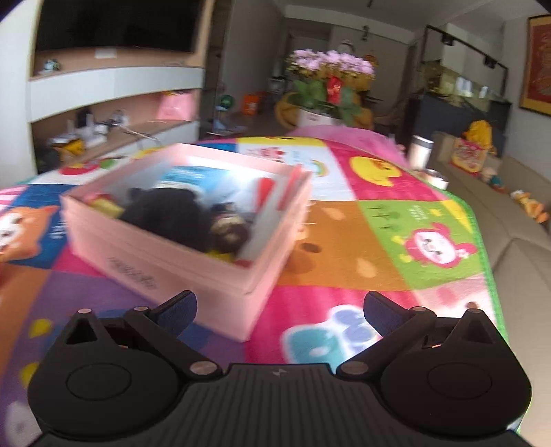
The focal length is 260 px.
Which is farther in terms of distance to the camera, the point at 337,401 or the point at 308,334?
the point at 308,334

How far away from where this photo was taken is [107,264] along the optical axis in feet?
0.58

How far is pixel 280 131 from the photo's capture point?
116.62 inches

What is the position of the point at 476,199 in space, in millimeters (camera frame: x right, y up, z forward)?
(991, 164, 1003)

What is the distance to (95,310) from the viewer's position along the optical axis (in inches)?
6.25

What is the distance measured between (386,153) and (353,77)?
0.59 m

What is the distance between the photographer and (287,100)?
3.971 feet

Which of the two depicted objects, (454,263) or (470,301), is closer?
(470,301)

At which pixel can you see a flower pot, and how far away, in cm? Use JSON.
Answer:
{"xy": [327, 103], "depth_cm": 104.9}

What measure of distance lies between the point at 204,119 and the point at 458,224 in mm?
2457

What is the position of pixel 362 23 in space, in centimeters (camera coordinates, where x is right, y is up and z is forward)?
(160.7, 399.8, 352.8)

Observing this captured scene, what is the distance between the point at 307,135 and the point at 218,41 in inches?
83.05

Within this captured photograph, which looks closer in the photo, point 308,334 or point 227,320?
point 227,320

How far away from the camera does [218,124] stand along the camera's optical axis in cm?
265.6

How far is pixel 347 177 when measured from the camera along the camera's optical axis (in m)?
0.45

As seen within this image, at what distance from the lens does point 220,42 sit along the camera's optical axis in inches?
78.73

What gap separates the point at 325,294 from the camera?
0.23m

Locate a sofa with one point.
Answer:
(517, 220)

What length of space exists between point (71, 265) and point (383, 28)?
18.218 ft
